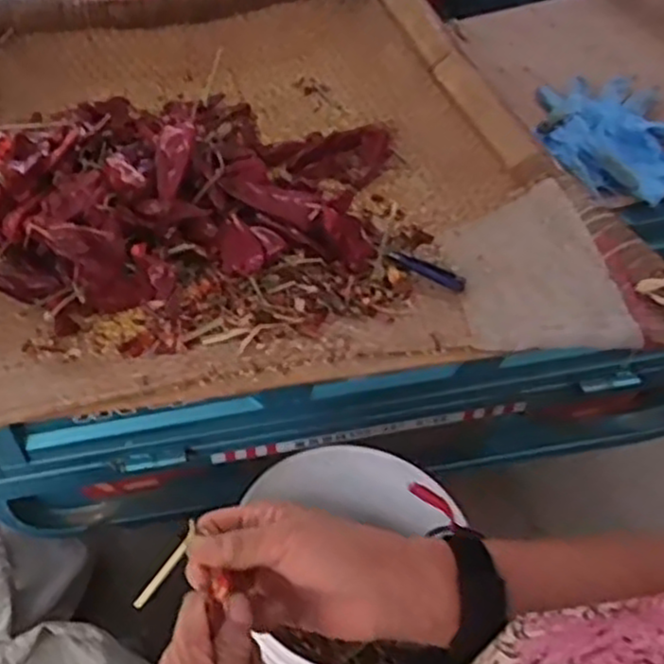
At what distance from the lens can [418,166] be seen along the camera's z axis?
2.789 feet

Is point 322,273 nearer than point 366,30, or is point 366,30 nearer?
point 322,273

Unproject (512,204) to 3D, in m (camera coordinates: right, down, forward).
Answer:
(0.176, -0.131, 0.774)

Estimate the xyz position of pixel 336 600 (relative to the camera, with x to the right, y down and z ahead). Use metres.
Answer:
(0.000, 0.148, 0.422)

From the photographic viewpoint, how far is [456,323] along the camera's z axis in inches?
25.93

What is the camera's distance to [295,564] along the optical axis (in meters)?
0.417

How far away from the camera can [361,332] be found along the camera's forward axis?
639 millimetres

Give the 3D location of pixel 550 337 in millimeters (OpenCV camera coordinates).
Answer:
(173, 2, 640)

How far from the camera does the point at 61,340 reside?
617mm

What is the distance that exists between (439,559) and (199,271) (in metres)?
0.369

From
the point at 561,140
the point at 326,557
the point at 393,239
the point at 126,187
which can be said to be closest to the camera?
the point at 326,557

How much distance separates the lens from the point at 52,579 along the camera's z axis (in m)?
1.272

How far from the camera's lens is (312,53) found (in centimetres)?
99.5

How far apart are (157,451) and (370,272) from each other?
431mm

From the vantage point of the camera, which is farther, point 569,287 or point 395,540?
point 569,287

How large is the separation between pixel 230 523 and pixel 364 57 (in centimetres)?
70.1

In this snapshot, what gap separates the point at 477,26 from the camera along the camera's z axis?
1145 millimetres

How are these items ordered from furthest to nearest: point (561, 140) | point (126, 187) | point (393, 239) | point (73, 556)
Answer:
point (73, 556), point (561, 140), point (393, 239), point (126, 187)

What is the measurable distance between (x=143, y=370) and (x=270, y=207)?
0.747 ft

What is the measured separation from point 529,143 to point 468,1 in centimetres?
133.6

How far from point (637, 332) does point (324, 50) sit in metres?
0.573

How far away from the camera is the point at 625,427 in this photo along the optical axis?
47.90 inches
